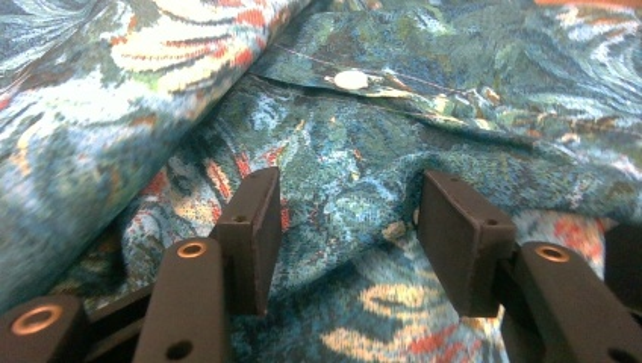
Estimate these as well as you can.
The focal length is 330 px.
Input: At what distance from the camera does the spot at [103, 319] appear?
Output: 6.2 centimetres
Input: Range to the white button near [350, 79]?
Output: 13.7 centimetres
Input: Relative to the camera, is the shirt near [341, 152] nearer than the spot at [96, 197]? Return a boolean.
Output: false
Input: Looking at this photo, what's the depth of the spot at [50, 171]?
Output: 8.0 centimetres
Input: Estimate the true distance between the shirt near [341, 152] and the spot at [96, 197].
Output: 7.1 centimetres
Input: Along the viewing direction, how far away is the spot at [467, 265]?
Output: 7.4 centimetres
